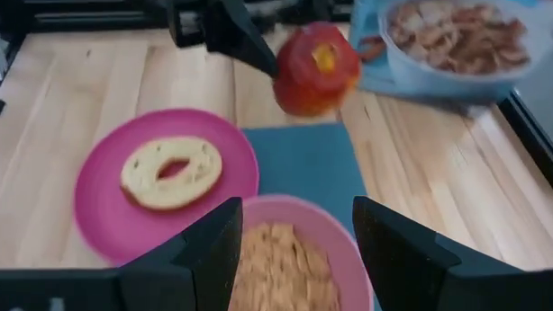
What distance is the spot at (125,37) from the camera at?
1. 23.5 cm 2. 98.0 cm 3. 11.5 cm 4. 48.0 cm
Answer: 4
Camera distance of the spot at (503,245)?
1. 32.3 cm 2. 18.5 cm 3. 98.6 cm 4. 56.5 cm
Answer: 1
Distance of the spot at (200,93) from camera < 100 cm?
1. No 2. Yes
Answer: 2
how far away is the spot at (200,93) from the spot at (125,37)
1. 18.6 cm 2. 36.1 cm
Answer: 1
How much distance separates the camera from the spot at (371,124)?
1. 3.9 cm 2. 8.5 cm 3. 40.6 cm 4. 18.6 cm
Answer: 3
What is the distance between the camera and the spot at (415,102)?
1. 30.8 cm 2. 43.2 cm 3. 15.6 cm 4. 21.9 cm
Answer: 2
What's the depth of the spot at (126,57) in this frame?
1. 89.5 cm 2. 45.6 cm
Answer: 2
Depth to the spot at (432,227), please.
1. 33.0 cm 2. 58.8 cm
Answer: 1
